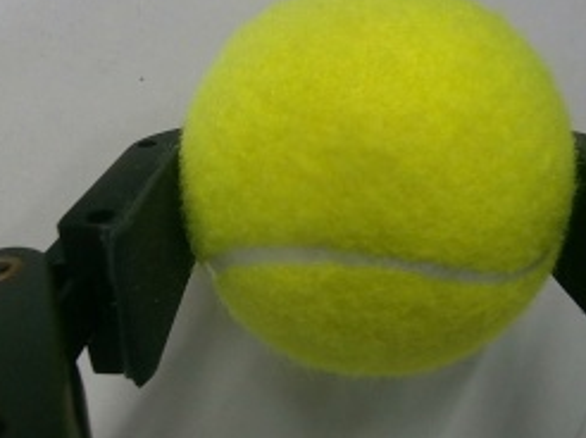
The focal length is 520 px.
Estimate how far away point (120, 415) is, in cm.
10.5
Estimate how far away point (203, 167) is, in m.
0.085
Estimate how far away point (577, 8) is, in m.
0.171
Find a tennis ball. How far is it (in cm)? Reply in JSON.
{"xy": [379, 144], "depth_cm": 7.2}
